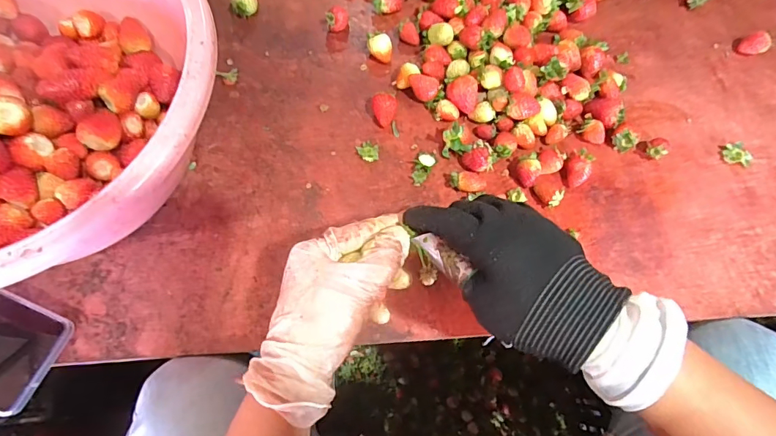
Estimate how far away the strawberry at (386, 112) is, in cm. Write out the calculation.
Edges: (384, 92), (384, 128)
Real size ≈ 3.5 cm
Size in pixels = 128 - 92 = 36 px
Focal length ≈ 430 px
Depth = focal length × real size / size in pixels = 430 × 3.5 / 36 = 41.8 cm
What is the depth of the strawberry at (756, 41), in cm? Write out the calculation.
Edges: (735, 50), (771, 38)
Real size ≈ 4.3 cm
Size in pixels = √((771 - 735)² + (50 - 38)²) = 38 px
Depth = focal length × real size / size in pixels = 430 × 4.3 / 38 = 48.7 cm
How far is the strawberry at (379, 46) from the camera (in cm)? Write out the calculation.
Edges: (383, 33), (383, 63)
Real size ≈ 3.2 cm
Size in pixels = 63 - 33 = 30 px
Depth = focal length × real size / size in pixels = 430 × 3.2 / 30 = 45.9 cm
